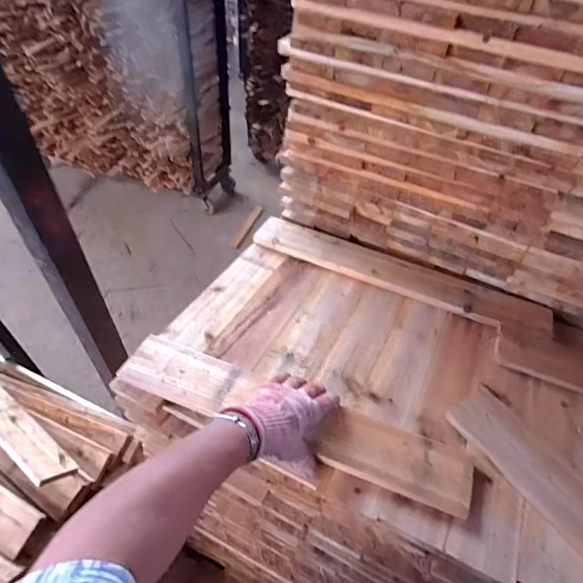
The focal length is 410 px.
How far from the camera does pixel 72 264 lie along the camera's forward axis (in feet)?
2.047

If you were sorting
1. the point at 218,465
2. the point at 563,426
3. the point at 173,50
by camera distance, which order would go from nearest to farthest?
the point at 218,465, the point at 563,426, the point at 173,50

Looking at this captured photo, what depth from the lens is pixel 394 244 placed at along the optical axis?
830 millimetres

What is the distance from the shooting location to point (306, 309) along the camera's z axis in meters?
0.723

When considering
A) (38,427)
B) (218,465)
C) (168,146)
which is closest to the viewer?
(218,465)

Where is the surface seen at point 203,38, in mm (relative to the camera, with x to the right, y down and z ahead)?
(-468, -1358, 2300)

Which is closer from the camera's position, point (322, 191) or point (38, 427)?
point (322, 191)

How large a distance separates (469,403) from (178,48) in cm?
233.6

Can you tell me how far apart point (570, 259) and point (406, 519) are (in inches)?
20.46

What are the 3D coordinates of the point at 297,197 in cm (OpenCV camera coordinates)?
(1.5, -19.6, 86.8)

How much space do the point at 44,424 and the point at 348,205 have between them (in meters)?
0.834

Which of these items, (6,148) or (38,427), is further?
(38,427)

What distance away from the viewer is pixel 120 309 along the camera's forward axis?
2.247 m

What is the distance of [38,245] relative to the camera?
23.68 inches

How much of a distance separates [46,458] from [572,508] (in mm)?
943

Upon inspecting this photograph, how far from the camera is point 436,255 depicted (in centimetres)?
80.6

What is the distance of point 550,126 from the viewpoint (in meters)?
0.596

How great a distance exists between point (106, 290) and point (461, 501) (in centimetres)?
223.6

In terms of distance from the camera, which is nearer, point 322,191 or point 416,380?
point 416,380

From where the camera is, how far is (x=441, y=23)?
1.930 feet

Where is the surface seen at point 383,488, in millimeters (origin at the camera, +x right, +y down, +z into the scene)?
(116, 247, 491)

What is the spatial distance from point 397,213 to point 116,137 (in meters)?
2.382

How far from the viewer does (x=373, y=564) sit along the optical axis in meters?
0.562
